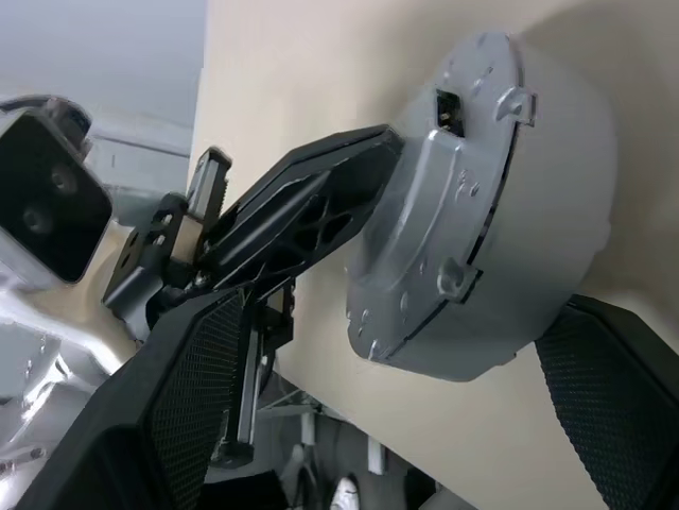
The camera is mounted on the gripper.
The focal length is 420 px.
Question: 1 inch: is the motor housing near (x=551, y=213) wider than that? True or false?
Answer: true

Question: If you measured the motor housing near (x=551, y=213) with a tape, what would you get along its longest side? Answer in inches. Tell me briefly.
Answer: close to 2.8 inches

Question: what is distance of the motor housing near (x=551, y=213) to the camera
Answer in inches. Tell me briefly.
Answer: 2.9 inches or so.

